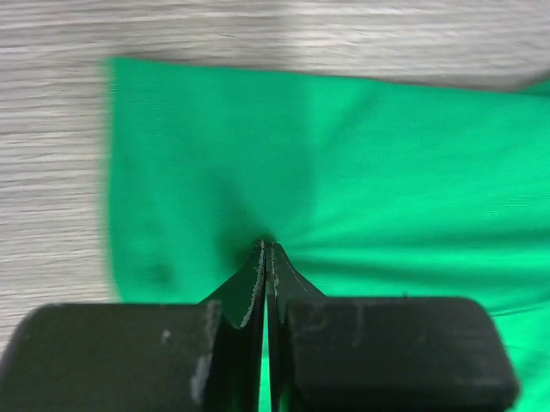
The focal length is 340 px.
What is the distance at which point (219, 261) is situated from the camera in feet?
0.511

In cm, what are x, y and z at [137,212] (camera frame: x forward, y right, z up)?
(14.4, -5.9, -0.2)

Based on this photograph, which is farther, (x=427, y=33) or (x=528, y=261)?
(x=528, y=261)

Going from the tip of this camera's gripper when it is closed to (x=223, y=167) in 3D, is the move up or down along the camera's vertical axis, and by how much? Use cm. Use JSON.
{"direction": "up", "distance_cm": 3.5}

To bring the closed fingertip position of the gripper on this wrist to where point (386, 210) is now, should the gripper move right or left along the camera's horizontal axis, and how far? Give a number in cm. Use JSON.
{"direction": "right", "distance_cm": 5.3}

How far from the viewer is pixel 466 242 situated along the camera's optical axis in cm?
16.0

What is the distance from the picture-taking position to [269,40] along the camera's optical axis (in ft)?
0.403

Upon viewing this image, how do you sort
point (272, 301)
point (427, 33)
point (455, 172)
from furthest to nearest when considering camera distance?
point (455, 172), point (427, 33), point (272, 301)

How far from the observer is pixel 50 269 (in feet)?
0.496

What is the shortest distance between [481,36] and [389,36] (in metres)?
0.036

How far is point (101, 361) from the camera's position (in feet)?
0.100

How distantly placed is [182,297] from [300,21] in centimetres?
12.9

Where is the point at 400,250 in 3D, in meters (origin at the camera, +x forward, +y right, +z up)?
(0.159, 0.059, -0.020)

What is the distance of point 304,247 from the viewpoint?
0.509 feet

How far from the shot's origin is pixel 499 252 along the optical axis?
0.536ft

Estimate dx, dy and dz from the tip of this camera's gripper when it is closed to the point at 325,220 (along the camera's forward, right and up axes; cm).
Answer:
(0.1, 2.5, 1.3)

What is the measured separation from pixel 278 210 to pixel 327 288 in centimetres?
4.8

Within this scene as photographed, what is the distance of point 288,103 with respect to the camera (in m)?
0.132

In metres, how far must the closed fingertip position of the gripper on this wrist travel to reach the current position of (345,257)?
0.038

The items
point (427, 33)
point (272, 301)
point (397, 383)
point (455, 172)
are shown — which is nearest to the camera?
point (397, 383)

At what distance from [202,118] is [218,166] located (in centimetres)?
2.0

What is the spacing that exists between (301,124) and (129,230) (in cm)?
8.7

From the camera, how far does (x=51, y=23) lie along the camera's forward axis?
116 millimetres

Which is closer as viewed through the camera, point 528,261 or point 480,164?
point 480,164

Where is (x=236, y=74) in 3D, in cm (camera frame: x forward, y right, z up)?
(12.6, -1.5, 5.0)

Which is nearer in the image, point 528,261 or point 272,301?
point 272,301

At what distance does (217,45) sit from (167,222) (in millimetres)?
75
